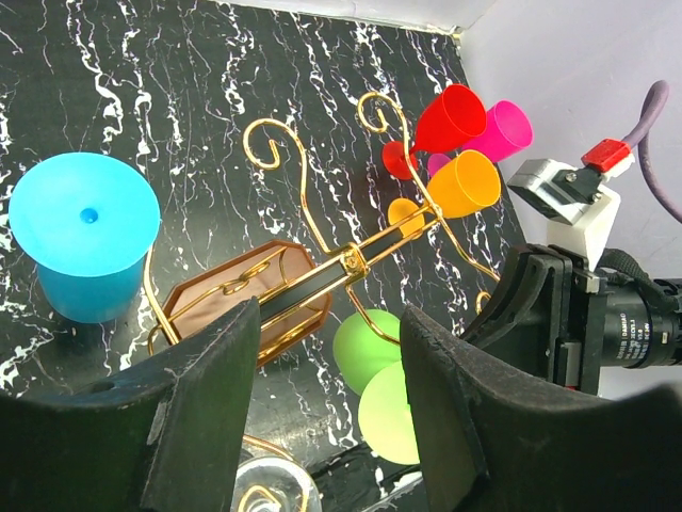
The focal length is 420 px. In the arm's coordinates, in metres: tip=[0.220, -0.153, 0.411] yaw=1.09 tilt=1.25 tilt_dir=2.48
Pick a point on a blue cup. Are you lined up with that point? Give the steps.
Blue cup: pixel (83, 210)
Spot straight below the gripper: (169, 372)
Offset right in the picture ~ -0.093 m
Offset up in the picture ~ 0.072 m
Picture right, in the arm's axes = (cos(yaw), sin(yaw)) = (cos(1.09), sin(1.09)) = (0.462, 0.887)
Picture up, in the arm's axes = (-sin(yaw), cos(yaw)) = (-0.887, 0.462)
Move = offset right * picture right + offset up * picture up = -0.093 * (0.462, 0.887) + 0.072 * (-0.887, 0.462) = (-0.107, -0.049) m
New position = tip + move = (0.220, -0.153) + (-0.107, -0.049) = (0.113, -0.202) m
Length of the move = sqrt((-0.107)**2 + (-0.049)**2) = 0.118 m
Lined up (within 0.02 m)? 0.118 >= 0.02, so no
